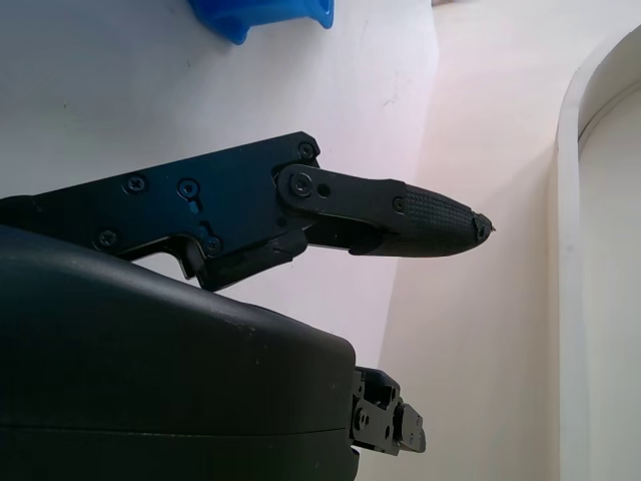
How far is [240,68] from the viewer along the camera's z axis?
241 mm

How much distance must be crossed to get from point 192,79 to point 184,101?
1.4 cm

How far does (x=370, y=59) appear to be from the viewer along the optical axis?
0.393m

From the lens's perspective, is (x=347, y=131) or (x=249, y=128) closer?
(x=249, y=128)

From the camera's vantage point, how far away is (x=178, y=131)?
20.5cm

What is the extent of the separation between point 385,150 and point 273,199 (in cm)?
36.9

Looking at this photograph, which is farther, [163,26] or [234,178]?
[163,26]

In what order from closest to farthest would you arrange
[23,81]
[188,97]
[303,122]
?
[23,81]
[188,97]
[303,122]

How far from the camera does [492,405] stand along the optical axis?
0.396 meters

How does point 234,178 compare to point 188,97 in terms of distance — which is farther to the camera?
point 188,97

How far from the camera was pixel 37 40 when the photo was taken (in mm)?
152

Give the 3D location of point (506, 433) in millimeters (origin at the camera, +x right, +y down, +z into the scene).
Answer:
(175, 189, 385)

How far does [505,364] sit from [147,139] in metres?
0.386

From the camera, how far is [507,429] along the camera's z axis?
0.386 meters

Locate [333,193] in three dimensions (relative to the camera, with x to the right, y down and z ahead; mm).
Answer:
(1, -11, 91)

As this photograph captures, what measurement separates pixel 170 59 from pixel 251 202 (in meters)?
0.157

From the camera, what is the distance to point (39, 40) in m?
0.152

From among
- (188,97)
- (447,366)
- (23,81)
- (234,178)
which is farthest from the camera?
(447,366)

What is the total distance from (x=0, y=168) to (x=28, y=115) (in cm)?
2.3

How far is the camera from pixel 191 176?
3.12 inches

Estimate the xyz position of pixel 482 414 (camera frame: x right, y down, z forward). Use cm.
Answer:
(15.6, 17.6, 39.8)

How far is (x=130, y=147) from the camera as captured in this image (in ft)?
0.604

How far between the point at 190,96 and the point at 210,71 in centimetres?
2.2
